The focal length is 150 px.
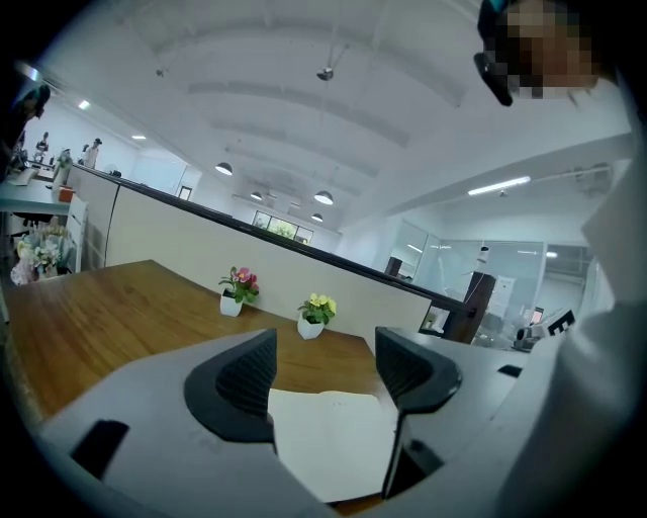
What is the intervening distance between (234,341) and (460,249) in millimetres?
4093

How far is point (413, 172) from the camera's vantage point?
6.995 ft

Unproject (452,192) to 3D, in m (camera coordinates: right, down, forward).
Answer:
(1.468, -0.735, 1.426)

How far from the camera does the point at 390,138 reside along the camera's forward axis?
2.565 metres

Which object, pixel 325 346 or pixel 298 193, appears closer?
pixel 325 346

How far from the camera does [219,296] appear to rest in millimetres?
482

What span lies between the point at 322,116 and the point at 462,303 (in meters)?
3.741

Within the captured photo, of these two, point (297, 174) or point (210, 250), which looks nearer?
point (210, 250)

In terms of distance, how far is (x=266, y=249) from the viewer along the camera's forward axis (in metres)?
0.522

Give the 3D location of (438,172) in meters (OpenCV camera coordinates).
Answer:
(1.406, -1.053, 1.549)

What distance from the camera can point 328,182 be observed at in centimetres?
471.9

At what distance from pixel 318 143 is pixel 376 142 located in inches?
55.18

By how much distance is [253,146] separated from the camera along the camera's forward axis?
11.998 ft

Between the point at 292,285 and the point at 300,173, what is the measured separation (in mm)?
4989

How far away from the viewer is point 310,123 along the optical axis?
273.7cm

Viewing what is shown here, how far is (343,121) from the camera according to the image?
252.9 cm

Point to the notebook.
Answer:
[334, 439]
